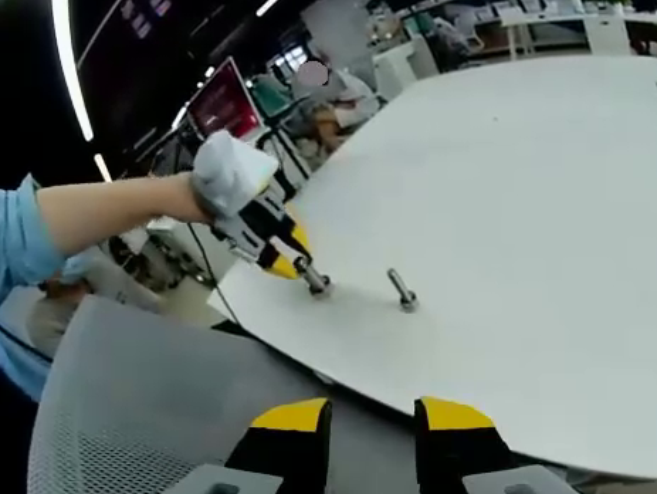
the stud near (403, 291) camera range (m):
0.311
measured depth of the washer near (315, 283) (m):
0.420
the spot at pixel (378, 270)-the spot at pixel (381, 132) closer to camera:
spot at pixel (378, 270)
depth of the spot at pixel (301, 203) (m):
0.735
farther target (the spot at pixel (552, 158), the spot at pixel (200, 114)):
spot at pixel (200, 114)
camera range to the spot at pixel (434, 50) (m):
3.378
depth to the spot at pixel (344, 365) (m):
0.317
